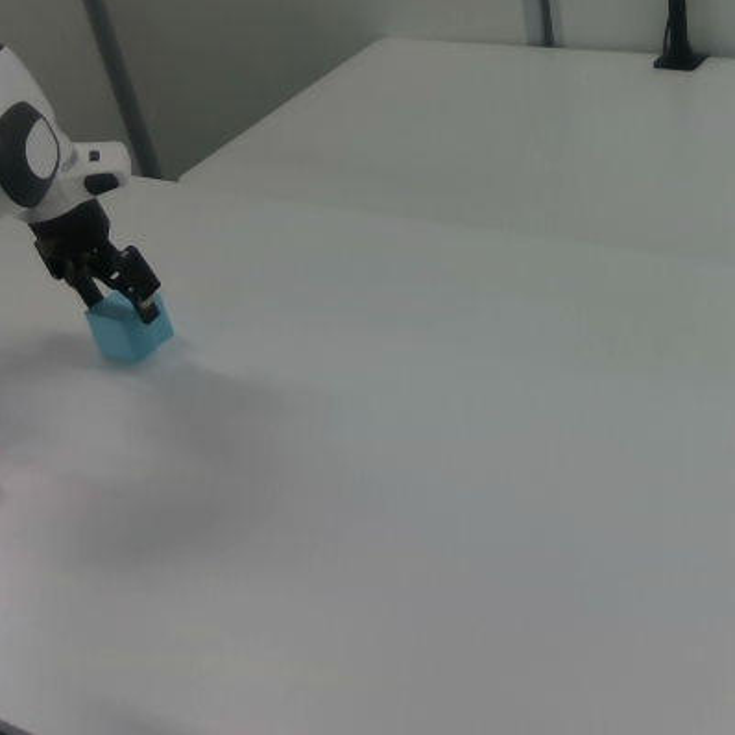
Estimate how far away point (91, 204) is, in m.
1.205
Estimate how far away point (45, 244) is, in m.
1.204
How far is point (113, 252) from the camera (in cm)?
123.0
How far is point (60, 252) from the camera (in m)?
1.206
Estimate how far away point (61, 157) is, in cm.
115.2
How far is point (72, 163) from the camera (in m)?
1.167
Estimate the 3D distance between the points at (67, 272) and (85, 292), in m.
0.049
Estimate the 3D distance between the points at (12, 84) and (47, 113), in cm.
5.4
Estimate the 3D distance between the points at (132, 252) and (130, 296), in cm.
5.8
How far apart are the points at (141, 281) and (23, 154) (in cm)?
25.2
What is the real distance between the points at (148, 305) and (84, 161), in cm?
18.4
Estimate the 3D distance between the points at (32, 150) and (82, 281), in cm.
28.7
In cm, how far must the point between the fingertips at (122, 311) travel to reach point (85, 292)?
4.9
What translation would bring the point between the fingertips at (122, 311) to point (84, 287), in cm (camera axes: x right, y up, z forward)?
-4.5, 2.8, -0.1
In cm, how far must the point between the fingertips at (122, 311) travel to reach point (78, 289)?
5.6
